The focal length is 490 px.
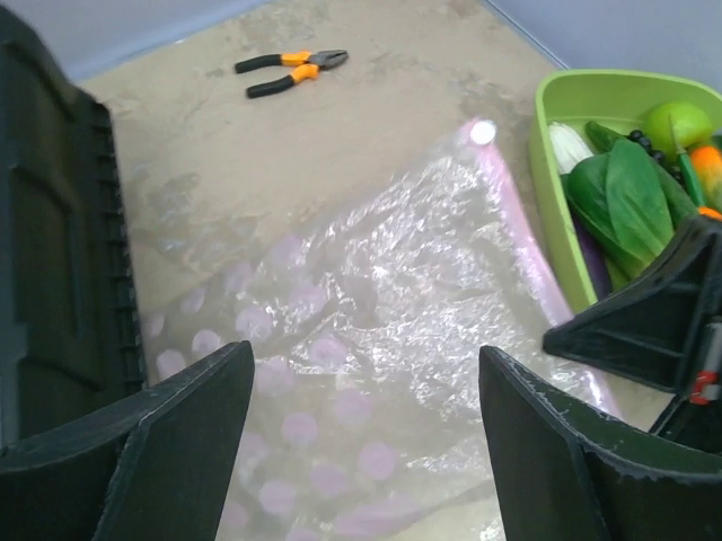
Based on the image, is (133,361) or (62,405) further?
(133,361)

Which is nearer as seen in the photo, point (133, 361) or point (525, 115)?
point (133, 361)

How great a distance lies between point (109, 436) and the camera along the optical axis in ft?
0.258

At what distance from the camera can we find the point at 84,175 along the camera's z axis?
384 mm

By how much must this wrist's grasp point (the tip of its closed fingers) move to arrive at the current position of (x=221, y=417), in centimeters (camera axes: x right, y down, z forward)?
(-3.5, 1.1, -2.9)

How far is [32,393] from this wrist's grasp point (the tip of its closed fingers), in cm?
19.8

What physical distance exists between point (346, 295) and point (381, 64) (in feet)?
1.409

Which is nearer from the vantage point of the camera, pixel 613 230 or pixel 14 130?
pixel 14 130

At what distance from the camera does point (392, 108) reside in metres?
0.617

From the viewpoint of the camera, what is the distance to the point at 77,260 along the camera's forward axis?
1.088 feet

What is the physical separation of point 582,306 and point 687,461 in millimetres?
436

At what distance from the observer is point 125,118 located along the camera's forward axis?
564 mm

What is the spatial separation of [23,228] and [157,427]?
25.8cm

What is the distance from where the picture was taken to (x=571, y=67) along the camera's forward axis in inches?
29.29

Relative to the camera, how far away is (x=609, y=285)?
0.496m

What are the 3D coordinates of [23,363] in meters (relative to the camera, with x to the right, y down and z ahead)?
(-0.169, 0.047, 0.252)

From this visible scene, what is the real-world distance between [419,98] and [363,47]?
0.108m

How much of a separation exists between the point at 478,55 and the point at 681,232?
1.586ft

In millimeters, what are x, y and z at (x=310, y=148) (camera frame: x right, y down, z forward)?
(-58, -144, 577)

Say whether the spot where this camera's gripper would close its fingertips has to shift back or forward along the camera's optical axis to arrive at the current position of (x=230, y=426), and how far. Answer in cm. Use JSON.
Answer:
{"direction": "back", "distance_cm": 2.0}

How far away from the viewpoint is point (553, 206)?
0.507m

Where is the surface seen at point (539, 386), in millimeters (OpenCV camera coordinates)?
(39, 25, 104)

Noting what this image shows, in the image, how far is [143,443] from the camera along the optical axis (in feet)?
0.269

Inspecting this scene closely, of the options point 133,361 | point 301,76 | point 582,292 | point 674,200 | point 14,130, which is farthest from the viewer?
point 301,76

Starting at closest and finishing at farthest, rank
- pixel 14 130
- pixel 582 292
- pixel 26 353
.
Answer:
pixel 26 353 < pixel 14 130 < pixel 582 292

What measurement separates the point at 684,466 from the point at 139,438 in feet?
0.266

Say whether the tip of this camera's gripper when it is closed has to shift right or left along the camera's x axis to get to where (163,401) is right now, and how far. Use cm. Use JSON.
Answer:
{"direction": "left", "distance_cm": 3.9}
